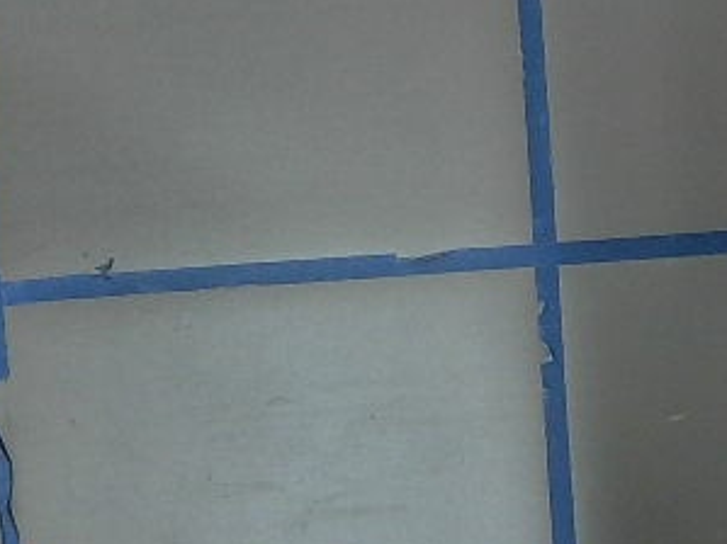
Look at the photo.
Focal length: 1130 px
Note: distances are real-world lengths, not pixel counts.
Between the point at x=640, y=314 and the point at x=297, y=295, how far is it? About 14.8 cm.
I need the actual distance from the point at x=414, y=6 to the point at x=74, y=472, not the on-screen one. About 25.0 cm.
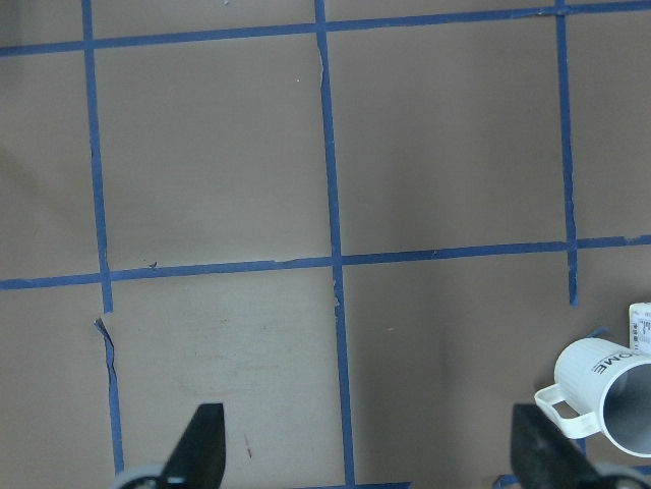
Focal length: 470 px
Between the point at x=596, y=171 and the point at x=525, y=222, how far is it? About 8.9 cm.
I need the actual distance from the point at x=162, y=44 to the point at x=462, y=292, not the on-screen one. About 40.0 cm.
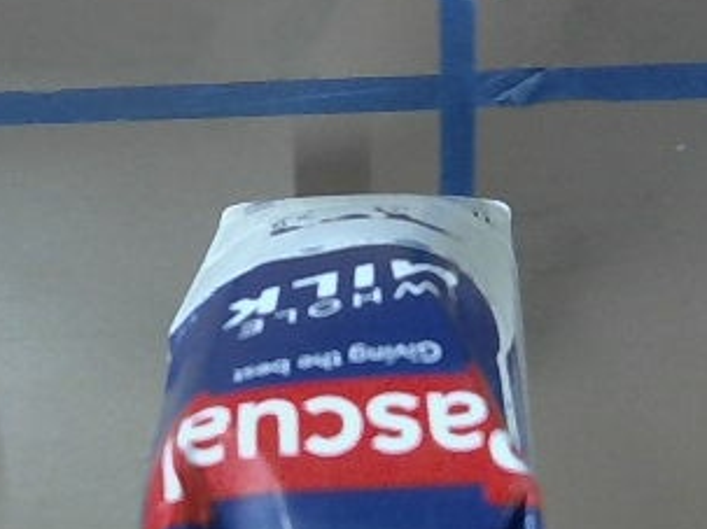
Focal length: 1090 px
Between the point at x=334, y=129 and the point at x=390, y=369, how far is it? About 18.7 cm.
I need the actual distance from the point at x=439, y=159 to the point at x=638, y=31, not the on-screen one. About 6.4 cm.
